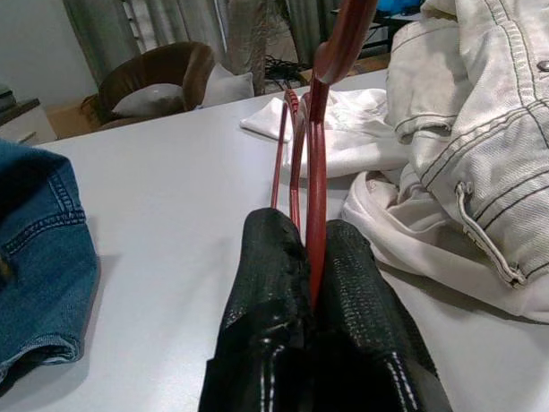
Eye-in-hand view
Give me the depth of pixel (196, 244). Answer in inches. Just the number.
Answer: 11.7
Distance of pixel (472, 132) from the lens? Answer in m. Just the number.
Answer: 0.170
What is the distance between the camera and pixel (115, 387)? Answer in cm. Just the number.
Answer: 19.7
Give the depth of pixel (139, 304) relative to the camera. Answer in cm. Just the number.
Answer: 24.9
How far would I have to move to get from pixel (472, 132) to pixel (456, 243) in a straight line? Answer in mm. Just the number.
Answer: 68
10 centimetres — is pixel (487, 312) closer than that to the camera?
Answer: no
